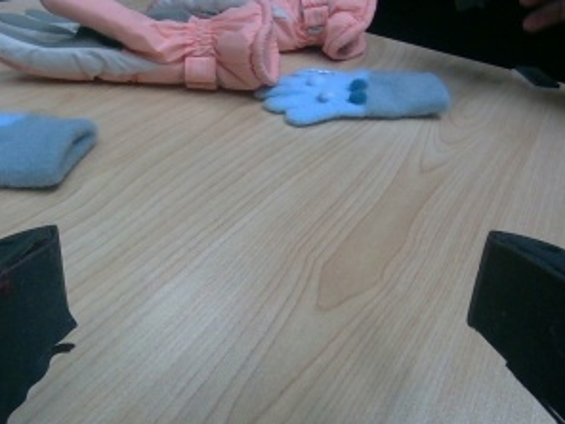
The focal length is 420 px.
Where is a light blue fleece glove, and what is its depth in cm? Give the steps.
Position in the image: (317, 96)
Edge pixels: (264, 100), (443, 86)
Size in pixels = sqrt((443 - 264)^2 + (100 - 86)^2) = 180 px
Real size: about 12.8 cm
Depth = focal length * real size / size in pixels = 420 * 12.8 / 180 = 29.9 cm
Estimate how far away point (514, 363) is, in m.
0.08
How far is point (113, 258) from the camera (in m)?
0.17
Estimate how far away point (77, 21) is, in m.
0.28
